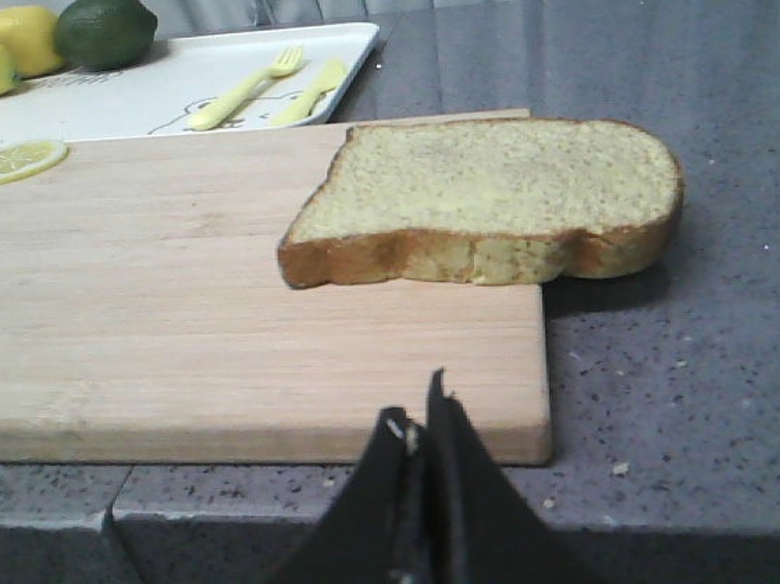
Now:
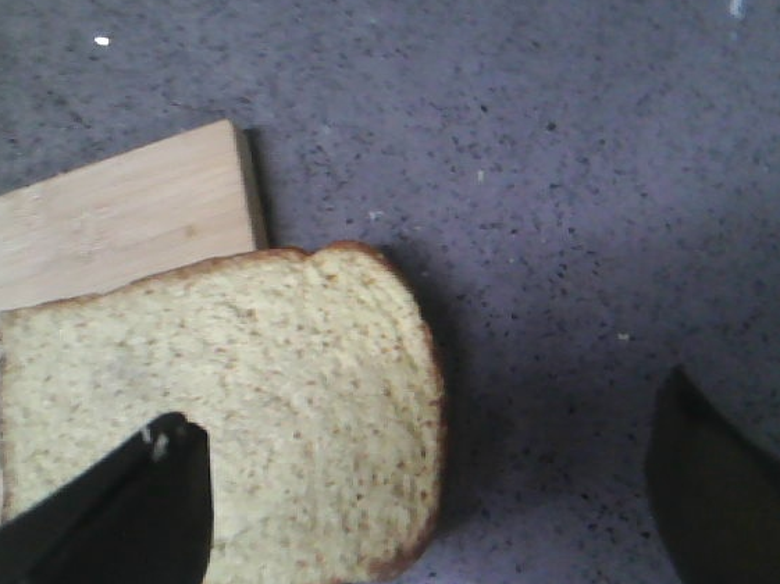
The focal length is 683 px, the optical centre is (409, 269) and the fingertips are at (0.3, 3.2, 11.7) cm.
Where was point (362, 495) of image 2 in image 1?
[604, 202]
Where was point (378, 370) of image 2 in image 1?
[628, 163]
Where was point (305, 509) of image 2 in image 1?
[556, 200]
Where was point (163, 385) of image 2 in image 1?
[461, 153]
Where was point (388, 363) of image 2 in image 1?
[637, 162]
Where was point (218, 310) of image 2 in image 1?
[512, 133]
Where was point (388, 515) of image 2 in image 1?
[625, 211]
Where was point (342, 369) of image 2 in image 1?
[600, 159]
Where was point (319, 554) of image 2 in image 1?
[563, 217]
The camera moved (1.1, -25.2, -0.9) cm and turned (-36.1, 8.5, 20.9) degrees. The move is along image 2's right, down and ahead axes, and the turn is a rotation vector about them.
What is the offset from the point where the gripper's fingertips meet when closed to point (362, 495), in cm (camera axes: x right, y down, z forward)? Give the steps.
Match in image 1: (604, 202)
Lens distortion: small
With the camera's turn undone = (604, 202) rotated by (36.1, -8.5, -20.9) degrees = (401, -396)
Shift in y = -396 - 495 = -891 px
Pixels from centre = -396 - 269 = -665 px
Depth = (focal length * move down - pixels from centre * move ahead) / shift = (683 * (-25.2) - (-665) * (-0.9)) / (-891) = (-17211.6 - 598.5) / (-891) = -17810.1 / (-891) = 20.0 cm
Right of the camera = (x - centre x) * depth / focal length = (362 - 409) * 20.0 / 683 = -1.4 cm
Down from the camera = (y - centre y) * depth / focal length = (495 - 269) * 20.0 / 683 = 6.6 cm
Offset = (right, down, depth) - fingertips = (-1.4, 6.6, 20.0) - (0.3, 3.2, 11.7) = (-1.7, 3.4, 8.3) cm
Between the fingers? no
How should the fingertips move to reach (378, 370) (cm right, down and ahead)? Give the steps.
Match in image 1: (628, 163)
Lens distortion: small
With the camera's turn undone = (628, 163) rotated by (36.1, -8.5, -20.9) degrees = (416, -480)
Shift in y = -480 - 370 = -850 px
Pixels from centre = -480 - 269 = -749 px
Depth = (focal length * move down - pixels from centre * move ahead) / shift = (683 * (-25.2) - (-749) * (-0.9)) / (-850) = (-17211.6 - 674.1) / (-850) = -17885.7 / (-850) = 21.0 cm
Right of the camera = (x - centre x) * depth / focal length = (378 - 409) * 21.0 / 683 = -1.0 cm
Down from the camera = (y - centre y) * depth / focal length = (370 - 269) * 21.0 / 683 = 3.1 cm
Offset = (right, down, depth) - fingertips = (-1.0, 3.1, 21.0) - (0.3, 3.2, 11.7) = (-1.3, -0.1, 9.3) cm
Between the fingers? no
